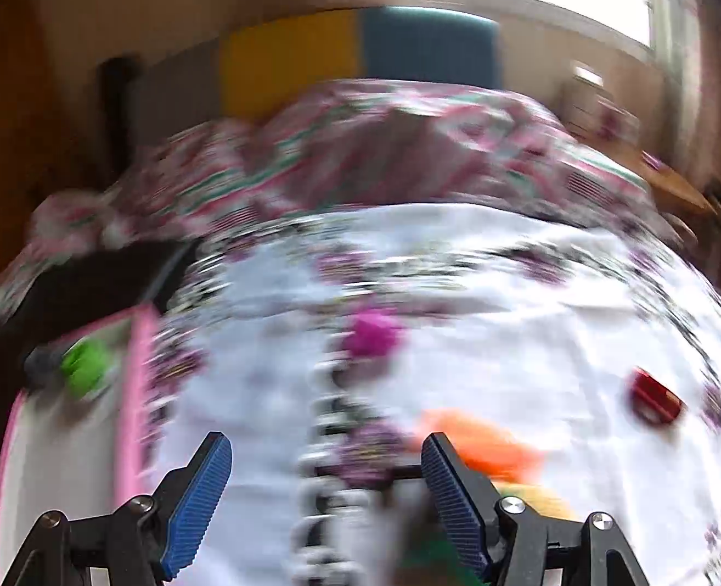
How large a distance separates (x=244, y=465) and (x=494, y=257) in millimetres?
330

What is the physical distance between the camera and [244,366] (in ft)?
0.903

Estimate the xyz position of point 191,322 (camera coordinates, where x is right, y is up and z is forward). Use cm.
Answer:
(-17.3, -2.7, 31.6)

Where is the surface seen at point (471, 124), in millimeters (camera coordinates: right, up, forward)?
(192, 292, 504)

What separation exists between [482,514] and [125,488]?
0.222m

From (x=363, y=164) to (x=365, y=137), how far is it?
5.3 cm

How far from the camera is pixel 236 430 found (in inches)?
9.01

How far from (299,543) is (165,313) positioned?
0.278m

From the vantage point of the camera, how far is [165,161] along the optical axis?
2.273 feet

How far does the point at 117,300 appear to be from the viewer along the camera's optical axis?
0.374m

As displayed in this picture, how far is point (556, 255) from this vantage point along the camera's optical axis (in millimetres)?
366

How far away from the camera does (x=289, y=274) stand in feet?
1.194

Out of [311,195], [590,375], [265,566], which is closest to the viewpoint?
[265,566]

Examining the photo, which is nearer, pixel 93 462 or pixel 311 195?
pixel 93 462

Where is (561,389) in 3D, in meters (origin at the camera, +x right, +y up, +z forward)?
(0.174, -0.074, 0.244)

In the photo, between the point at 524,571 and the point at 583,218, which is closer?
the point at 524,571

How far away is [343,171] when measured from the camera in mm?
585

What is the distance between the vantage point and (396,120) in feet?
1.707

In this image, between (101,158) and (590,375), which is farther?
(101,158)

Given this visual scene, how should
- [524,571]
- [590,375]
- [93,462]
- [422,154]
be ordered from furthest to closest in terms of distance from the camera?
[422,154] > [590,375] > [93,462] > [524,571]

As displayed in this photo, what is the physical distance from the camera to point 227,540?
0.540ft

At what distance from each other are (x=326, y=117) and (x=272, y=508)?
0.673 meters

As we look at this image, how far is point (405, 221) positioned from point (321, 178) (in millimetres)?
248
